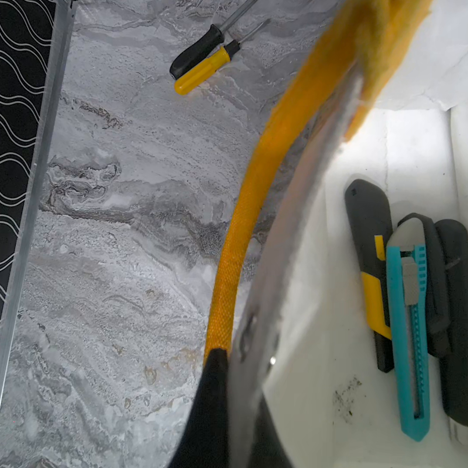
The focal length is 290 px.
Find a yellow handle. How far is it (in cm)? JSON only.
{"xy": [205, 69], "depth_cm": 35.1}
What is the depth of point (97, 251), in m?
0.343
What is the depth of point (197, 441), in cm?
6.1
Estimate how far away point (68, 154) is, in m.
0.387
